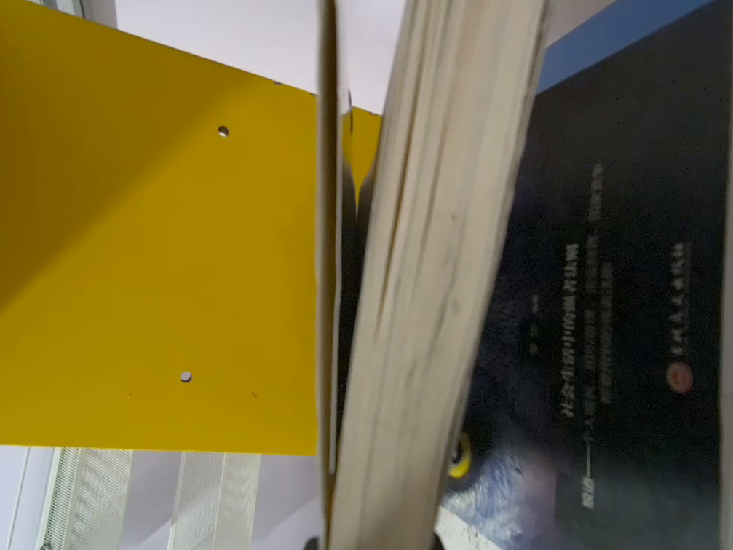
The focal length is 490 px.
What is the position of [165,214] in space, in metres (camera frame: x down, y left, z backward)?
(-0.030, 0.106, -0.260)

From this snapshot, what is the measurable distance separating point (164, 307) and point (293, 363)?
0.075 m

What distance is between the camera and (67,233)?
242mm

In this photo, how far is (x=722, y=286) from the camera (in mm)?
105

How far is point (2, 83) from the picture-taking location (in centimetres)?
23.6

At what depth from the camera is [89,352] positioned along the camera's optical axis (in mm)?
242

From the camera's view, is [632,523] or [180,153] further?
[180,153]

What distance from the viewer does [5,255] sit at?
232mm

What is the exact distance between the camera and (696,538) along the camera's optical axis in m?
0.106

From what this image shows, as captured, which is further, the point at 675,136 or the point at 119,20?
the point at 119,20

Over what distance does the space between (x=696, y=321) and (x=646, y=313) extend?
1.3 cm

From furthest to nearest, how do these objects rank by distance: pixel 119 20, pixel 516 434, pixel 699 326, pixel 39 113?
pixel 119 20 → pixel 39 113 → pixel 516 434 → pixel 699 326

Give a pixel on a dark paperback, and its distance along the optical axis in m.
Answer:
(621,307), 0.128 m

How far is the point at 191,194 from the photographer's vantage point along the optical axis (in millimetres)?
265

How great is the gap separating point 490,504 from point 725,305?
0.338 ft

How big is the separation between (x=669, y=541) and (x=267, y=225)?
22.6 cm

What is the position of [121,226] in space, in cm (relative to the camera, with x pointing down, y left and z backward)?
(-2.3, 12.5, -25.2)

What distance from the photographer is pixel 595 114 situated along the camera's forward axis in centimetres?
14.2
